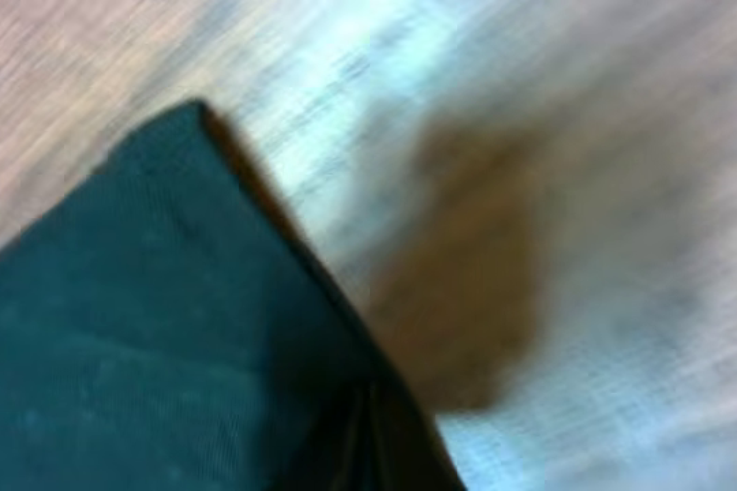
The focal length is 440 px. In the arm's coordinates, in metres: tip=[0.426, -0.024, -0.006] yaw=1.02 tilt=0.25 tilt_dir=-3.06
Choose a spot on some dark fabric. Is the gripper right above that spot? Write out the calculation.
Dark fabric: at (153, 345)
Where the gripper would land: (367, 396)
Gap right in the image ≈ -0.052 m
Gap up in the image ≈ 0.008 m
Image right, in the arm's axes = (cos(yaw), sin(yaw)) = (cos(1.02), sin(1.02)) = (0.523, 0.852)
Image up, in the arm's axes = (-sin(yaw), cos(yaw)) = (-0.852, 0.523)
Move = gap right * image right + gap up * image up = -0.052 * (0.523, 0.852) + 0.008 * (-0.852, 0.523) = (-0.034, -0.040) m
New position = tip + move = (0.426, -0.024) + (-0.034, -0.040) = (0.392, -0.064) m
Length of the move = sqrt((-0.034)^2 + (-0.040)^2) = 0.052 m
Lined up (within 0.02 m)? 0.052 >= 0.02, so no
